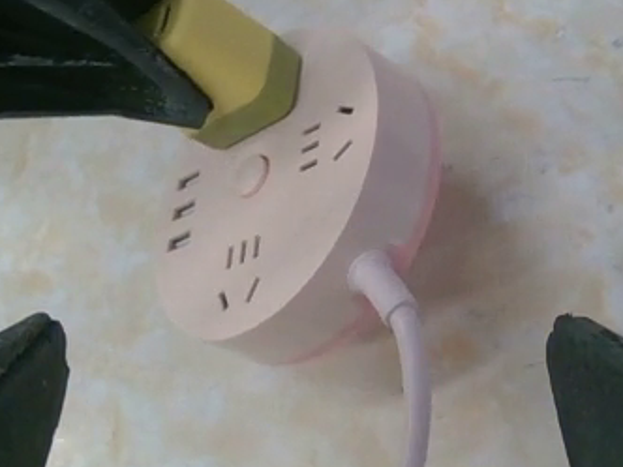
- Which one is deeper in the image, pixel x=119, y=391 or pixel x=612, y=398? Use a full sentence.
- Depth comparison of pixel x=612, y=398 and pixel x=119, y=391: the farther is pixel x=119, y=391.
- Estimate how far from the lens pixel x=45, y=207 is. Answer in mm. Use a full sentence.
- The distance from the camera to pixel x=45, y=207 is 409 mm.
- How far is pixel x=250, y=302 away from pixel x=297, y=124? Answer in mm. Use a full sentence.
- The distance separating pixel x=250, y=302 and pixel x=297, y=124 is roughly 56 mm.
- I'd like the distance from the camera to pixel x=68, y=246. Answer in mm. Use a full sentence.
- The scene depth at pixel x=68, y=246 is 390 mm.
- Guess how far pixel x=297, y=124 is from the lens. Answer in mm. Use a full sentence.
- Pixel x=297, y=124 has a depth from the camera of 247 mm.
